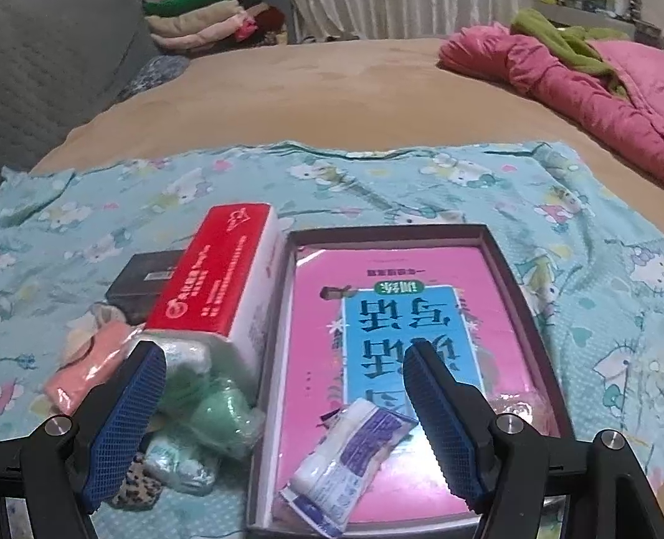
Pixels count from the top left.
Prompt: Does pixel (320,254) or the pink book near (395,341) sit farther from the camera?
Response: pixel (320,254)

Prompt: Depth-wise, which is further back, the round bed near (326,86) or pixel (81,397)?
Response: round bed near (326,86)

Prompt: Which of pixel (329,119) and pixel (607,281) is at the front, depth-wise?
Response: pixel (607,281)

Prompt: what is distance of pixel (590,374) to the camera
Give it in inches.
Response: 11.0

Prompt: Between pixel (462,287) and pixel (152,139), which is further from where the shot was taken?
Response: pixel (152,139)

